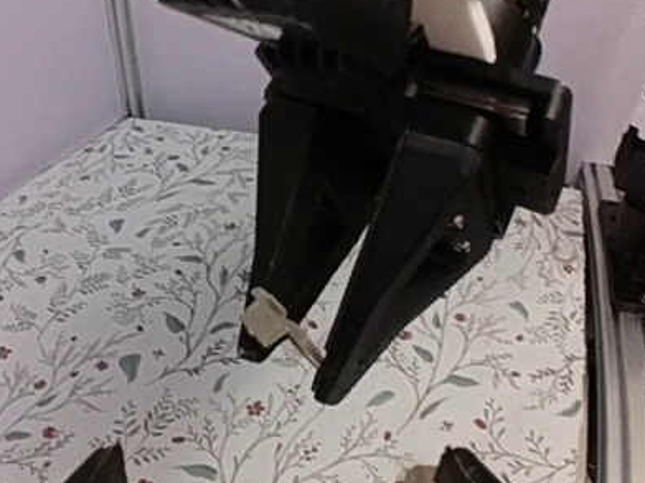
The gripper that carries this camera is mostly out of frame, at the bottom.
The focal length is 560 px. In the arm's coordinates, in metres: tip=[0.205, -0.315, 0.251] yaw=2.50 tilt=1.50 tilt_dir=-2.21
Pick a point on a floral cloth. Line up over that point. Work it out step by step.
Floral cloth: pixel (66, 327)
Going straight down, the gripper lands: below the image
Error right in the image ≈ -0.205 m
Error up in the image ≈ 0.303 m
Image right, in the arm's axes = (cos(yaw), sin(yaw)) = (cos(2.50), sin(2.50)) = (-0.801, 0.598)
Image up, in the arm's axes = (-sin(yaw), cos(yaw)) = (-0.598, -0.801)
Move = error right × image right + error up × image up = -0.205 × (-0.801, 0.598) + 0.303 × (-0.598, -0.801) = (-0.017, -0.365) m
Goal = tip + move = (0.205, -0.315) + (-0.017, -0.365) = (0.188, -0.680) m
Distance to move = √((-0.017)² + (-0.365)²) = 0.365 m
Already lined up (within 0.02 m)? 0.365 ≥ 0.02, so no
